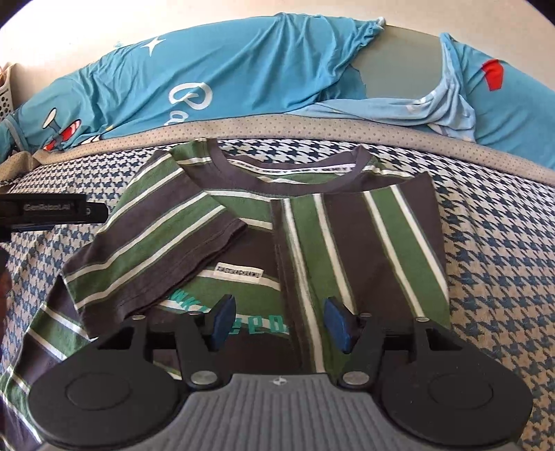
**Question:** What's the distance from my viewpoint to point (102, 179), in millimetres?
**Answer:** 312 millimetres.

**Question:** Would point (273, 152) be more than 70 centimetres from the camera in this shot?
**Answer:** No.

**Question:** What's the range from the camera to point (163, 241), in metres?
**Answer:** 0.219 metres.

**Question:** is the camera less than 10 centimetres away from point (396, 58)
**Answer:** No.

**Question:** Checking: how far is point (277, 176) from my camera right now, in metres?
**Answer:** 0.266 metres.

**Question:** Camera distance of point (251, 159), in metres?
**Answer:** 0.284 metres.

